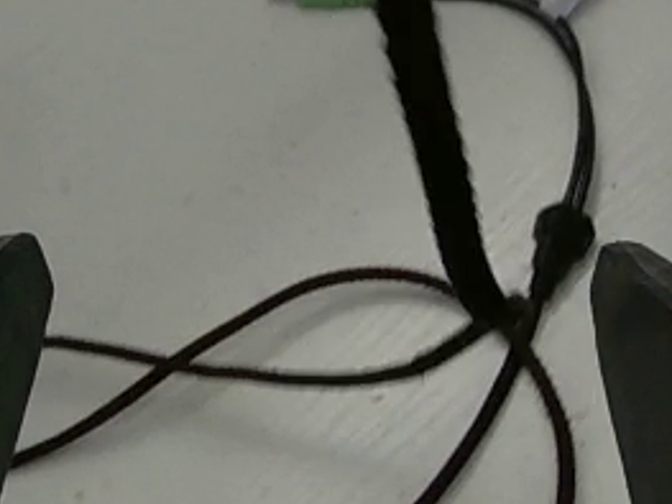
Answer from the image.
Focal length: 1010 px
Operator: Report the point-to-point distance between the surface at 325,420 and the surface at 594,98. [m] Leave out the unit.
Robot: 0.134
Operator: Depth to the surface at 594,98, please. [m] Leave out the unit.
Robot: 0.322
Operator: Which is farther from the spot the photo was taken from, the surface at 325,420 or the surface at 116,246?
Robot: surface at 116,246
Operator: Of the two, the surface at 502,336 and the surface at 399,136, which is closest to the camera?
Robot: surface at 502,336
Operator: Please give distance of the surface at 399,136 from the surface at 379,226. [m] Leave out the unit.
Robot: 0.035
Operator: In this picture, how far from the camera is the surface at 379,226 in m? Leave out the unit.
Robot: 0.324
Operator: From the surface at 116,246, how far is the surface at 343,321 in m? Leave out the unit.
Robot: 0.092
Operator: depth of the surface at 343,321
[m] Leave out the unit.
Robot: 0.311
